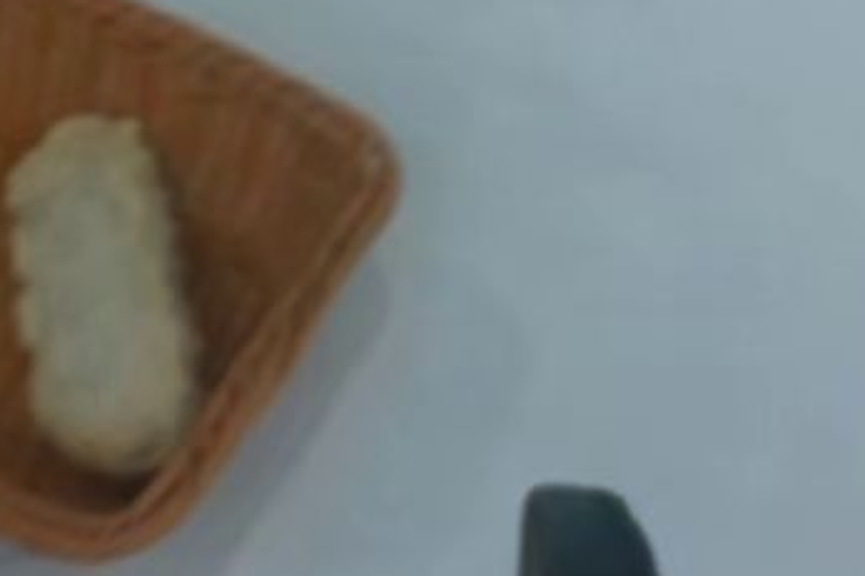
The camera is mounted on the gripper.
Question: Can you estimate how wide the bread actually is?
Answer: 6.2 cm

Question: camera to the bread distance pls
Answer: 53.9 cm

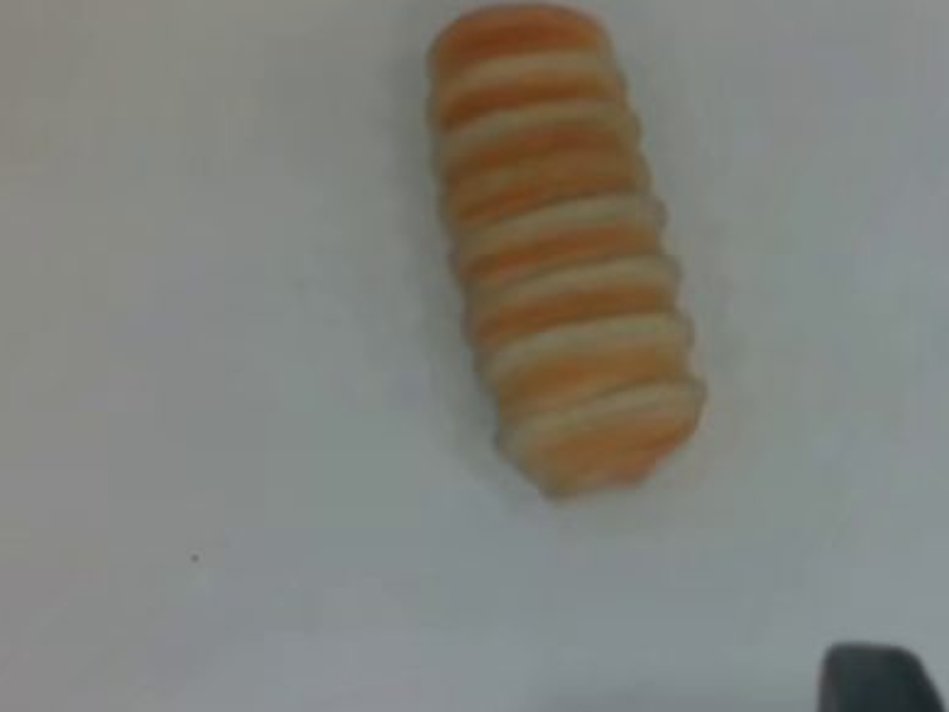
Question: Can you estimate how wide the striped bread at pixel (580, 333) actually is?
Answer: 6.1 cm

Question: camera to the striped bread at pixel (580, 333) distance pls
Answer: 41.0 cm

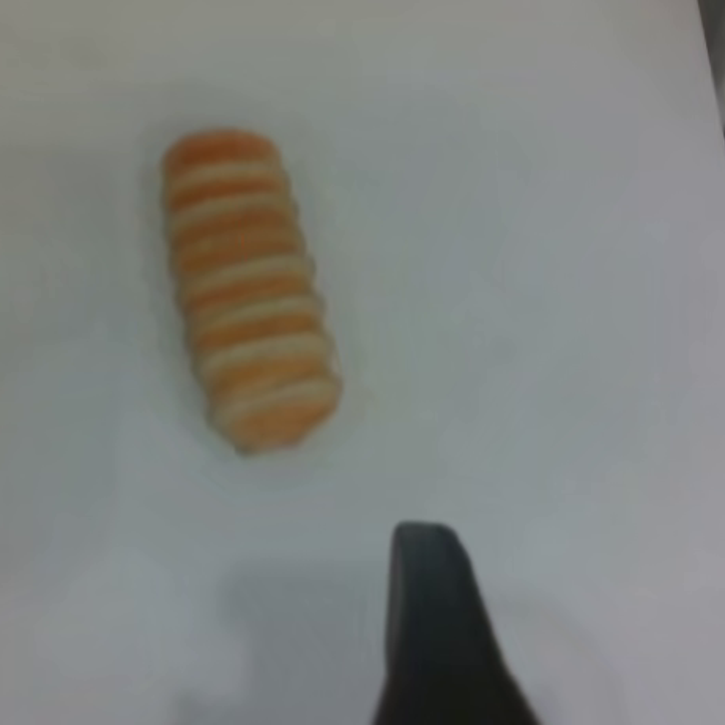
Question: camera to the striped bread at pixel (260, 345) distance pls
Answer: 40.8 cm

